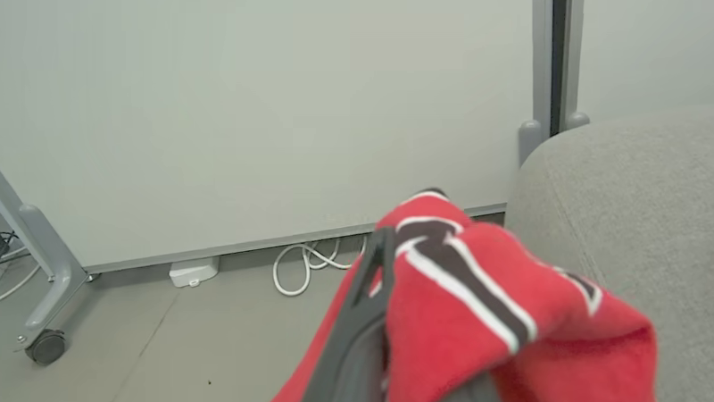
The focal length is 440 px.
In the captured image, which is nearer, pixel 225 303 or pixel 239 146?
pixel 239 146

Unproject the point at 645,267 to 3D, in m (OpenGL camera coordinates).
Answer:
(0.191, -0.044, -0.267)

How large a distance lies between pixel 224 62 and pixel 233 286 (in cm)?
44.8

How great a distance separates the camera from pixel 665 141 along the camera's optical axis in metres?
0.368

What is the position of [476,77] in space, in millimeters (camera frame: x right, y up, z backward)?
(191, 200, -694)

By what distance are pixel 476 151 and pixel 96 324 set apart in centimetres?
82.7

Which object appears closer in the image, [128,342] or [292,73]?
[292,73]

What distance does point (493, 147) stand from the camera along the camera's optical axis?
2.494ft

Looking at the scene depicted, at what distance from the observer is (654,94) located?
0.686 meters

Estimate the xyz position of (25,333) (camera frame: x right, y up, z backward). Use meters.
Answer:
(-0.608, -0.244, -0.834)

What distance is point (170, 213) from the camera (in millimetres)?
879

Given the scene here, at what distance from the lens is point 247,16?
67.3cm

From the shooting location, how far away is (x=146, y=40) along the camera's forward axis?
0.702 m

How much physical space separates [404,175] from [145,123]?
45.2 centimetres

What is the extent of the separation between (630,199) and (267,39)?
563 millimetres

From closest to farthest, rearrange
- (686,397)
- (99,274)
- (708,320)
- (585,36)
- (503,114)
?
(686,397)
(708,320)
(585,36)
(503,114)
(99,274)

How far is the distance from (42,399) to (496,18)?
0.985 m

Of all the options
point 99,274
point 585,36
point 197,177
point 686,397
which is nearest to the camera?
point 686,397

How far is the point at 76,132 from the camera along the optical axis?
0.796 meters

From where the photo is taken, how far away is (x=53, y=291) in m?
0.911

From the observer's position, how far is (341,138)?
0.768 meters

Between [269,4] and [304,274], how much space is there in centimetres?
49.8

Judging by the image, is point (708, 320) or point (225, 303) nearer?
point (708, 320)
